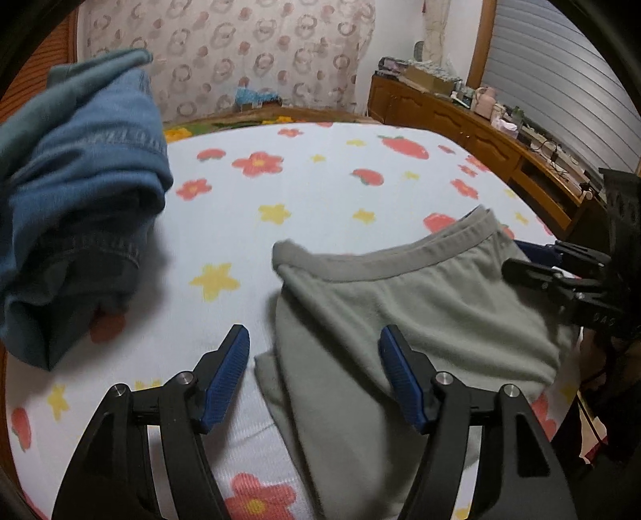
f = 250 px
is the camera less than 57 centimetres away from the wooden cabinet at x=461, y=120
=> No.
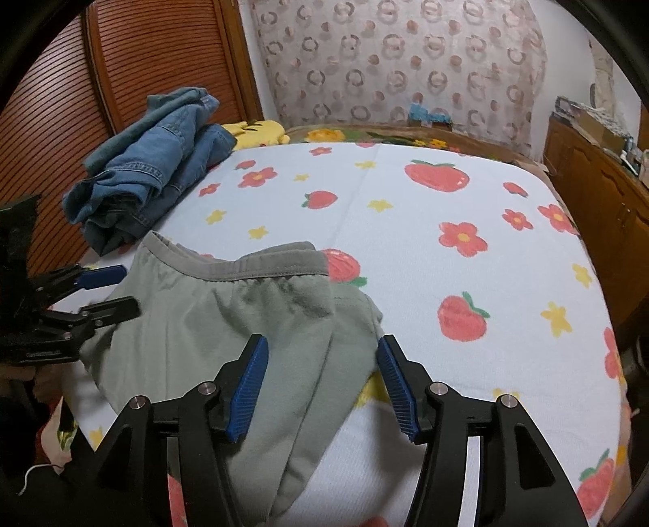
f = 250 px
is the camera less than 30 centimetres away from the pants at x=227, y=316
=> Yes.
